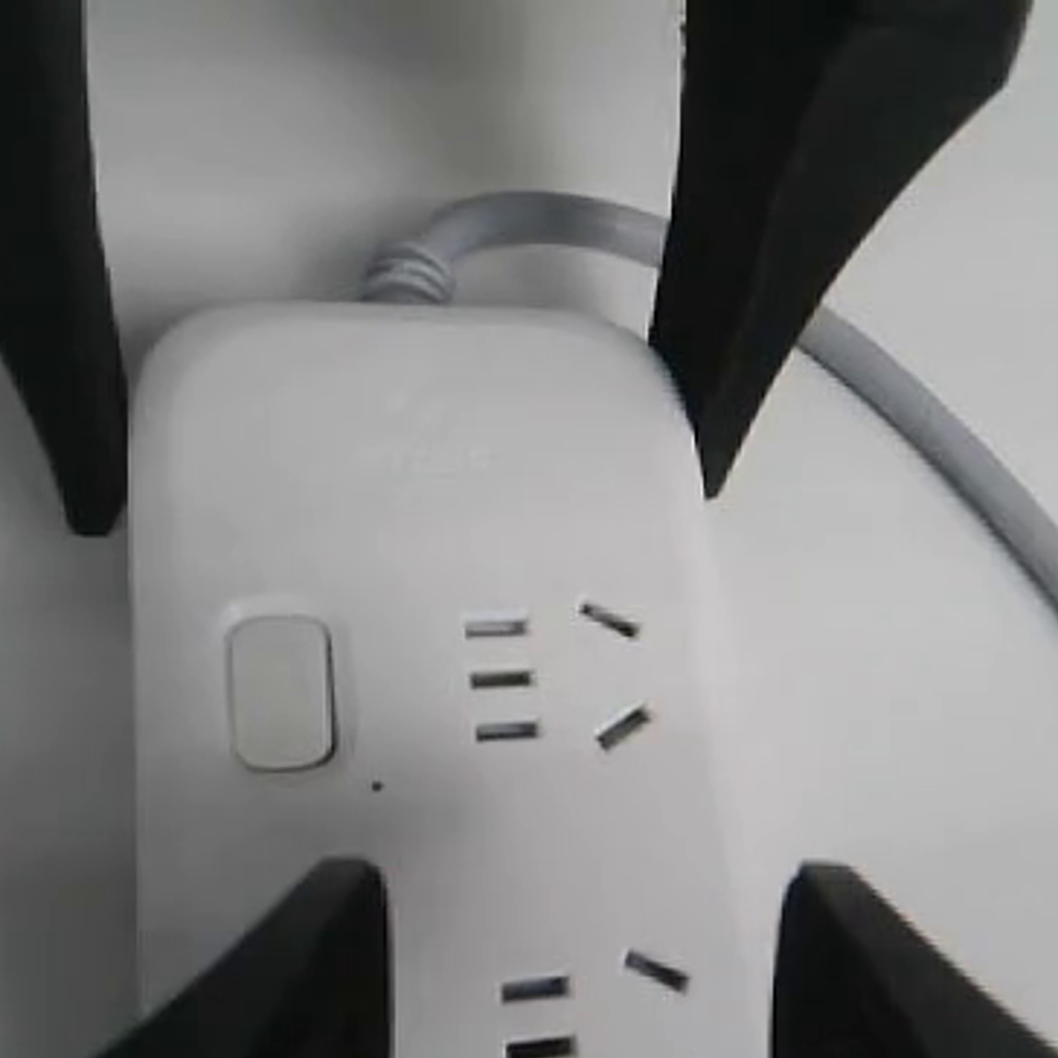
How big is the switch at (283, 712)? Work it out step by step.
Real span: about 1.8 cm
Edge pixels: (283, 617), (283, 771)
Apparent span = 771 - 617 = 154 px
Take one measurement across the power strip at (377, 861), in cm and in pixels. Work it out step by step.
Real span: about 6.5 cm
Edge pixels: (140, 894), (719, 815)
Apparent span = sqrt((719 - 140)^2 + (894 - 815)^2) = 584 px
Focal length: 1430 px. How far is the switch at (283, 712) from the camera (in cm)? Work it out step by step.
Distance from the camera = focal length * real span / apparent span = 1430 * 1.8 / 154 = 16.7 cm
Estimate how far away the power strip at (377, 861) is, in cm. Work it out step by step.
Distance from the camera = focal length * real span / apparent span = 1430 * 6.5 / 584 = 15.9 cm
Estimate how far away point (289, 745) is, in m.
0.158
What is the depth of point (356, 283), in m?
0.216
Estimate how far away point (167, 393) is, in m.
0.170
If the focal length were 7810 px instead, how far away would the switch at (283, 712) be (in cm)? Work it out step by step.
Distance from the camera = focal length * real span / apparent span = 7810 * 1.8 / 154 = 91.3 cm
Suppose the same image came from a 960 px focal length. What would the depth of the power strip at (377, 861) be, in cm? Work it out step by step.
Distance from the camera = focal length * real span / apparent span = 960 * 6.5 / 584 = 10.7 cm
